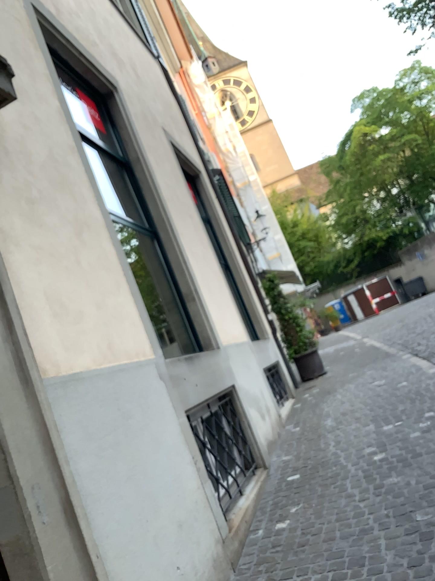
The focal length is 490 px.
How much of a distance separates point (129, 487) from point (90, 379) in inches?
22.1

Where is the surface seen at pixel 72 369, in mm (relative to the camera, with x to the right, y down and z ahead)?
(-701, 389, 2361)

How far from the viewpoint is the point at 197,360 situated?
167 inches

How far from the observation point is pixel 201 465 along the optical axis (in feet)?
11.1

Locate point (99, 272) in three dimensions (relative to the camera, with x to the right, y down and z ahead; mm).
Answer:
(-750, -104, 3107)

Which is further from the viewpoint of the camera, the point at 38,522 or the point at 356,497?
the point at 356,497

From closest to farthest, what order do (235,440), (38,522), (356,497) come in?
1. (38,522)
2. (356,497)
3. (235,440)

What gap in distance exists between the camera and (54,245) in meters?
2.70

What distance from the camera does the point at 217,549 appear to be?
301cm

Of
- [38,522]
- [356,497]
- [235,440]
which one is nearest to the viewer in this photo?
[38,522]

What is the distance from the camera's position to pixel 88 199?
338 centimetres

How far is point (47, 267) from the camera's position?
2.54 metres

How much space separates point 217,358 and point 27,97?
2.68 m

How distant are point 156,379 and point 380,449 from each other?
6.80 feet

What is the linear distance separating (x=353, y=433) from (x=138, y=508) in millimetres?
2889

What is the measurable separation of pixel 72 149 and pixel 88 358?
1.66 meters

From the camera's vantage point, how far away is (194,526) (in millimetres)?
2848

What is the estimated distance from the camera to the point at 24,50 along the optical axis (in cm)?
354

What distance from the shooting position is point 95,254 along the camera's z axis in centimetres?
315

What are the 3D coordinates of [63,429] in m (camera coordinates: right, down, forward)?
(-0.66, 0.60, 2.09)

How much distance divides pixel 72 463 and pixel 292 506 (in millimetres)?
2165
